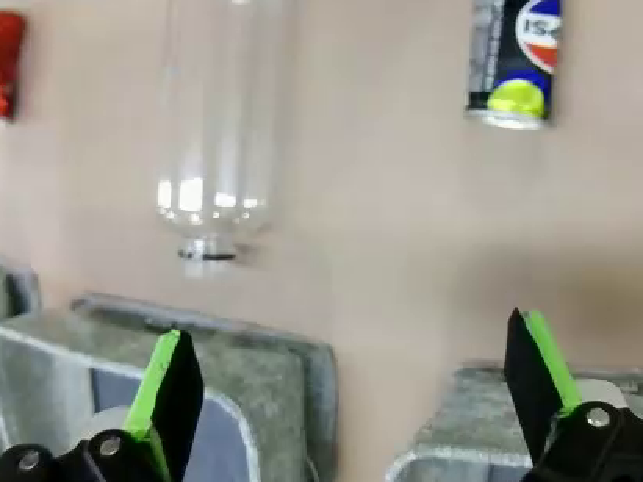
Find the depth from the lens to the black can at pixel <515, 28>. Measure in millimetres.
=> 293 millimetres.
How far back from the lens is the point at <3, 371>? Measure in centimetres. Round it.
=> 43 centimetres.
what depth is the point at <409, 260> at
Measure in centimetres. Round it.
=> 35 centimetres.
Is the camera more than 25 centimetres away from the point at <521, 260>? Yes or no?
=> Yes.
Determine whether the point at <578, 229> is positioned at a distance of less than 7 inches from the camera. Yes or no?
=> No.
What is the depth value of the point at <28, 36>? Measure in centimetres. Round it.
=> 51 centimetres.
